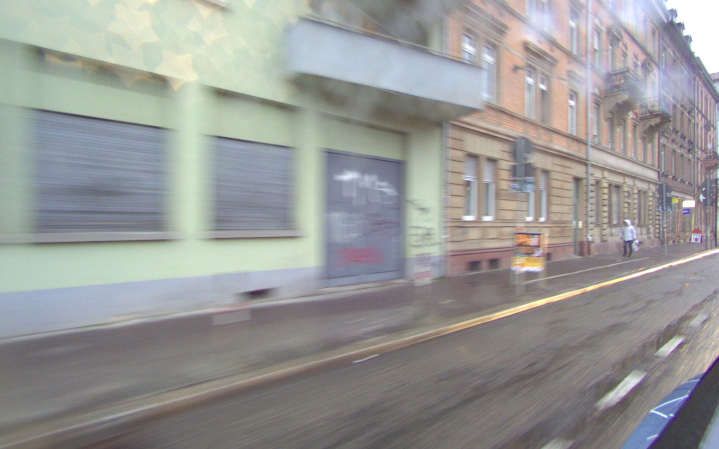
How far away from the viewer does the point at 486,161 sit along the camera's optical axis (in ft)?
39.7

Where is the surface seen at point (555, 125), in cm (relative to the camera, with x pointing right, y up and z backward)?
(748, 364, -1479)

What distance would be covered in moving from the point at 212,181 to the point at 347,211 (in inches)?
116

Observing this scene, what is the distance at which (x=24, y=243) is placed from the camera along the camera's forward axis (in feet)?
15.6

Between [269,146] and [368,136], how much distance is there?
8.22 ft

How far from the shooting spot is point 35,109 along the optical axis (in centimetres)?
495

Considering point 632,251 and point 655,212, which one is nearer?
point 632,251

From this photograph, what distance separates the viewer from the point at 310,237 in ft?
24.8

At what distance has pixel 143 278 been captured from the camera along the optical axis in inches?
222

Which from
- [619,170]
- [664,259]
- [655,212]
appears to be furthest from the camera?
[655,212]

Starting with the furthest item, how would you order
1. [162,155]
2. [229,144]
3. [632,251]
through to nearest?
[632,251], [229,144], [162,155]

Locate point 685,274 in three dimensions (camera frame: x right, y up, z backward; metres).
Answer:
(9.76, -1.45, -11.72)

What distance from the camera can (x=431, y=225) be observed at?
1002cm

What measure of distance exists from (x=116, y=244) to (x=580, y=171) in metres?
17.2

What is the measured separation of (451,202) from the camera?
34.6 feet

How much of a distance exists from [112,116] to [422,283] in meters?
6.89

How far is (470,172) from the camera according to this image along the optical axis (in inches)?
454

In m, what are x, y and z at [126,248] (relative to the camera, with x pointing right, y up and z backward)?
(-3.34, -0.33, -5.47)

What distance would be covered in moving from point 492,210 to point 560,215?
4.60 m

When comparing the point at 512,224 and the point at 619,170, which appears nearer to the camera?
the point at 512,224

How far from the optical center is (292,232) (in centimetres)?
720

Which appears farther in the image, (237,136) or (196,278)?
(237,136)

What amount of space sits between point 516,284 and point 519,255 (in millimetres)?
1143
